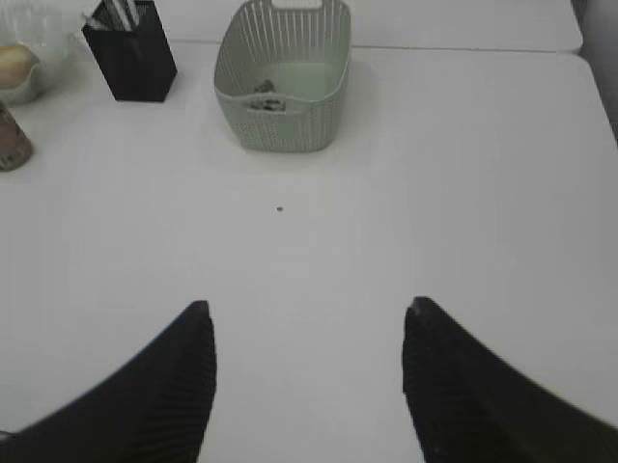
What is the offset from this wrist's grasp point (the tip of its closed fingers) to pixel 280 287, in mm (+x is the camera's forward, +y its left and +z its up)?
(354, 29, -50)

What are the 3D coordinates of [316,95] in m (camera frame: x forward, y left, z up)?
(0.643, -0.007, 0.160)

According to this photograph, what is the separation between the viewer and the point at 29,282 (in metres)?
0.496

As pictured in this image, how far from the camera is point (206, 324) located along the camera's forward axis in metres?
0.106

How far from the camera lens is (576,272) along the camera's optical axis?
466 mm

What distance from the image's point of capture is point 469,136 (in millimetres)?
580

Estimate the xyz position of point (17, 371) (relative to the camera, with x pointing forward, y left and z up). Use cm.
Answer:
(44.1, 27.1, -14.7)

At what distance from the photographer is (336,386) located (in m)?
0.415

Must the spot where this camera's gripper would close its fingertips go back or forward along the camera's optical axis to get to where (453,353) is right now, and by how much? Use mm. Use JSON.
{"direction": "back", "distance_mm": 32}

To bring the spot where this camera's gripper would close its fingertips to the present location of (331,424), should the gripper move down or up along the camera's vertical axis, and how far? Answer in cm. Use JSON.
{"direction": "down", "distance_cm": 15.1}

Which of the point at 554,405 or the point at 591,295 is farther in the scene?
the point at 591,295

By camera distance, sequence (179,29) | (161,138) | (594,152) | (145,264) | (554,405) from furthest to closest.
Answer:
(179,29)
(161,138)
(594,152)
(145,264)
(554,405)

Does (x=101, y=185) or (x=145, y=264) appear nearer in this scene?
(x=145, y=264)

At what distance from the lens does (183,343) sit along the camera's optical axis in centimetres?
9.3

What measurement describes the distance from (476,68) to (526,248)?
0.289 meters

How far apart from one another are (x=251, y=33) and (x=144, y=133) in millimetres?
197

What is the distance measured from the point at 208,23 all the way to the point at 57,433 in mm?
777

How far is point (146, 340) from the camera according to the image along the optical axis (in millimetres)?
451

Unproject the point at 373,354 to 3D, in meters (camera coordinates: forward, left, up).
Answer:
(0.430, -0.056, -0.128)

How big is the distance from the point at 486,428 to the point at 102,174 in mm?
586

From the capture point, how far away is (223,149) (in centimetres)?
59.4

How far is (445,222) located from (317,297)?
0.533 feet

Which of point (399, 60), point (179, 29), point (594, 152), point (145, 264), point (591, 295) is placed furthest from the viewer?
point (179, 29)

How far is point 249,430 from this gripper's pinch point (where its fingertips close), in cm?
32.3

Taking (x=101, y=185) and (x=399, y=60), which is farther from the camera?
(x=399, y=60)

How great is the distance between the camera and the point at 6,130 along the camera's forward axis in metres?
0.567

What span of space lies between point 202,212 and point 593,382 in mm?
412
